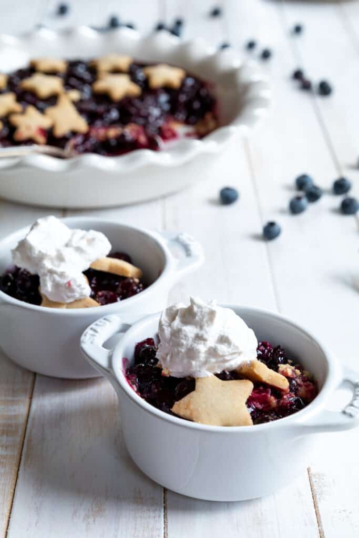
camera range to the bowl handle at <98, 340>: 541 millimetres
measured depth of the star-shaped cookie cutout at <216, 402>: 503 millimetres
farther of the whipped cream dollop at <203, 340> and the surface at <144, 248>: the surface at <144, 248>
the blueberry crisp serving at <216, 369> distance from lens: 519 millimetres
line length the bowl handle at <98, 340> to the blueberry crisp serving at <216, 369>: 64 millimetres
excess range of the surface at <319, 293> relative to the surface at <193, 313>: 176 millimetres
the surface at <320, 286> camera distance: 711 millimetres
